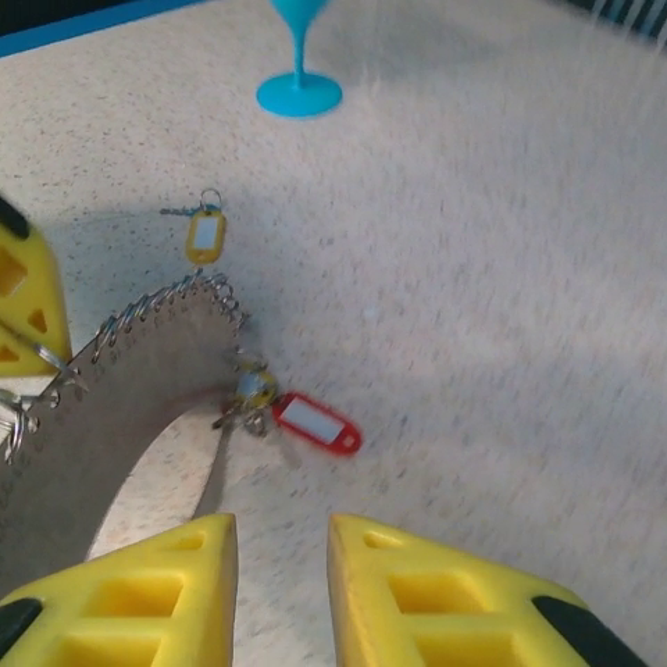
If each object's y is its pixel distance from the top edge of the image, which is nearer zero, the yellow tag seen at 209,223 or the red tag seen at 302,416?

The yellow tag.

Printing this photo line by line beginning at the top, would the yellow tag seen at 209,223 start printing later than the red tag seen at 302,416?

No.

